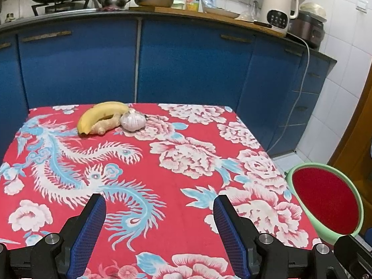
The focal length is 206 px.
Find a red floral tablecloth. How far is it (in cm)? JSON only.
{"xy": [183, 183], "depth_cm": 33.5}
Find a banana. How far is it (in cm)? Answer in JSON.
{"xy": [99, 115], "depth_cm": 44.5}
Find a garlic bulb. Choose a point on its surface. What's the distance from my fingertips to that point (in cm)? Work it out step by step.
Where the fingertips would meet: at (161, 198), depth ~ 13.1 cm
Garlic bulb: at (133, 121), depth ~ 42.4 cm
Ahead = object depth - fingertip depth = 42.4 - 13.1 = 29.3 cm
Right of the fingertips ~ -5.9 cm
Down from the fingertips ~ -8.2 cm
Straight-line distance = sqrt(ahead**2 + right**2 + down**2) = sqrt(29.3**2 + (-5.9)**2 + (-8.2)**2) = 31.0 cm
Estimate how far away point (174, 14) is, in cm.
53.9
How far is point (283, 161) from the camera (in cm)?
126.4
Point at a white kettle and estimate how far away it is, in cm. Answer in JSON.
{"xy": [277, 6], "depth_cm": 72.7}
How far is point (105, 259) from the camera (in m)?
0.22
